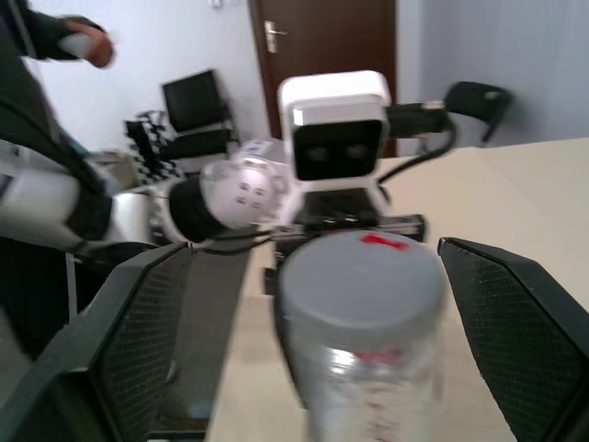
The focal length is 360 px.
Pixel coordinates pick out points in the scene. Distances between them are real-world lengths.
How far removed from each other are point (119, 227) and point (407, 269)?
0.864ft

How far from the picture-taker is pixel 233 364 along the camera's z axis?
12.84 inches

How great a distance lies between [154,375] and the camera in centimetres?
7.4

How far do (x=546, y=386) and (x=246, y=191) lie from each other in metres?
0.232

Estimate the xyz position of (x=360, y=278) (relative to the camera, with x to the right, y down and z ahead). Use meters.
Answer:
(0.020, 0.017, 0.104)

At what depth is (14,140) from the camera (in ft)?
0.833

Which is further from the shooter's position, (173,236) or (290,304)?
(173,236)

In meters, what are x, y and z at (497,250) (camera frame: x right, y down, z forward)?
(0.048, 0.007, 0.083)

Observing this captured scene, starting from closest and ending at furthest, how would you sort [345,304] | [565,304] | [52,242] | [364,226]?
1. [565,304]
2. [345,304]
3. [364,226]
4. [52,242]

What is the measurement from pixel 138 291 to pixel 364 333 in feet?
0.178

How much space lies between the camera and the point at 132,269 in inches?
2.95

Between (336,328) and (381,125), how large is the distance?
0.324 feet

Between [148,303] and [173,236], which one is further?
[173,236]

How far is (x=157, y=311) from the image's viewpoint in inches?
3.02

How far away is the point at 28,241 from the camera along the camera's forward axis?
0.273 metres

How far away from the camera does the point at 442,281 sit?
9.9 cm

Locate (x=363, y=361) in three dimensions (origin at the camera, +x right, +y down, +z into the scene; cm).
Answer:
(1.9, 3.7, 9.5)

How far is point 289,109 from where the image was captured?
0.518ft

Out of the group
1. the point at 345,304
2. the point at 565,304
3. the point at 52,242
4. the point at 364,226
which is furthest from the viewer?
the point at 52,242

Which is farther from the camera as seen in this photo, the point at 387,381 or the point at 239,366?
the point at 239,366

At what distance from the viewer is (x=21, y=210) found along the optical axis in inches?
9.92

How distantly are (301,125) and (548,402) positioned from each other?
0.124m
